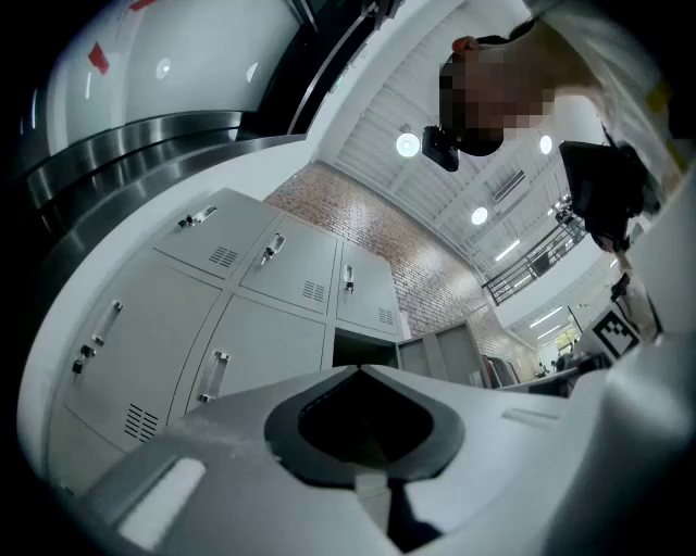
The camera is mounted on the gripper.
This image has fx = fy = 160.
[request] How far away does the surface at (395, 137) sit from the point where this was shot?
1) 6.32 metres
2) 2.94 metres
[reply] 2)
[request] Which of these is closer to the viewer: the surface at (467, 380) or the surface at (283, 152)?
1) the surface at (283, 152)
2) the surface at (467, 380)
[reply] 2)
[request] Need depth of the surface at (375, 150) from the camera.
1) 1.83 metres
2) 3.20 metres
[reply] 2)
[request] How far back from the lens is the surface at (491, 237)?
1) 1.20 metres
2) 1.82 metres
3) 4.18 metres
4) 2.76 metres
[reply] 3)
